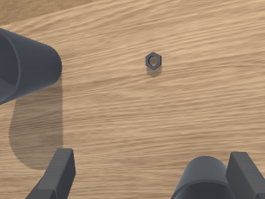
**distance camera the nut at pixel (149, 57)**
0.297 metres

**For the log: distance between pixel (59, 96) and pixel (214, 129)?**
0.223 metres

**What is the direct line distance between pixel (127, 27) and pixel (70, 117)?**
0.152 metres

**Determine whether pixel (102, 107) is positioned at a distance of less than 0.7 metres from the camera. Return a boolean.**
true

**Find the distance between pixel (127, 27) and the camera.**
0.310 metres

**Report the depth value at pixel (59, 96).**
0.350 metres

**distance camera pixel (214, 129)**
0.298 metres

